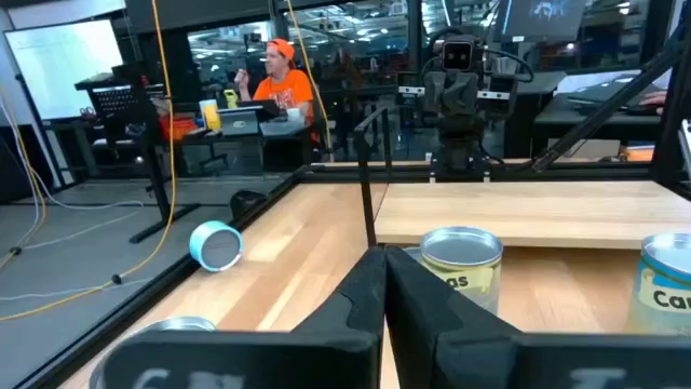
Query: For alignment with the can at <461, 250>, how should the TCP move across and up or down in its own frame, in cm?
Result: It's 8.2 centimetres to the right and 8.2 centimetres down.
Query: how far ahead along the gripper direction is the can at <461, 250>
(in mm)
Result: Still 159 millimetres.
